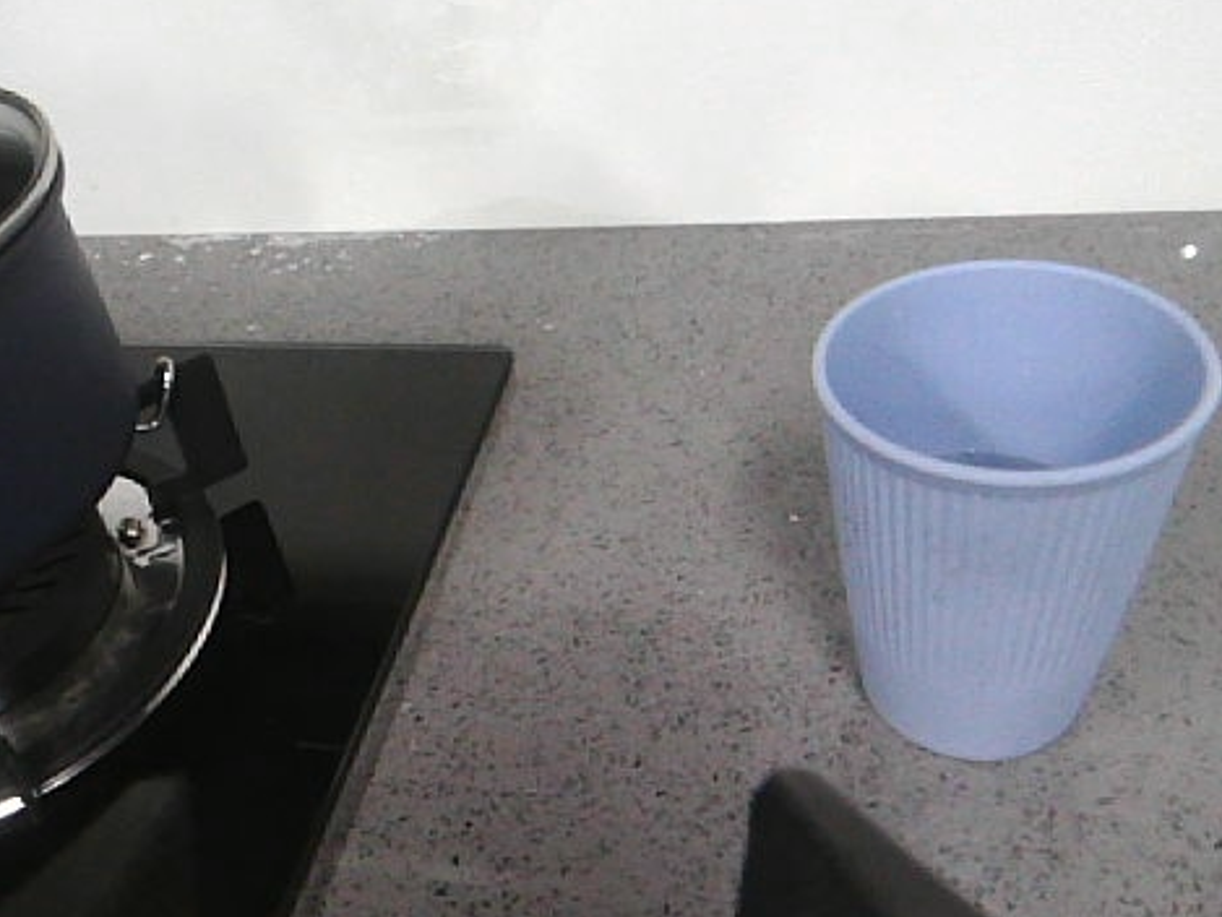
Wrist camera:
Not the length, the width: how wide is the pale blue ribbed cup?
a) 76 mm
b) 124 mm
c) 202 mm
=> a
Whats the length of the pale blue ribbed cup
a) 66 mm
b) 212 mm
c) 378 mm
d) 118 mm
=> d
